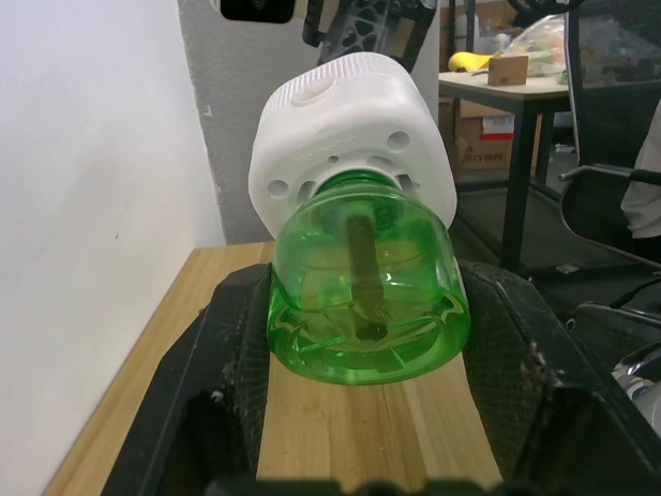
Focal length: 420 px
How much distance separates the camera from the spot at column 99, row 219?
Roughly 13.9 in from the viewpoint.
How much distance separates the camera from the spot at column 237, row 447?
Roughly 2.5 in from the viewpoint.
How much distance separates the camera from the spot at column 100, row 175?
Roughly 14.2 in from the viewpoint.
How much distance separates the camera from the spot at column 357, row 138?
Roughly 4.0 in from the viewpoint.
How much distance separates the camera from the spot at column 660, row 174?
Roughly 32.0 in from the viewpoint.
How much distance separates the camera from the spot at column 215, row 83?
Roughly 24.4 in from the viewpoint.
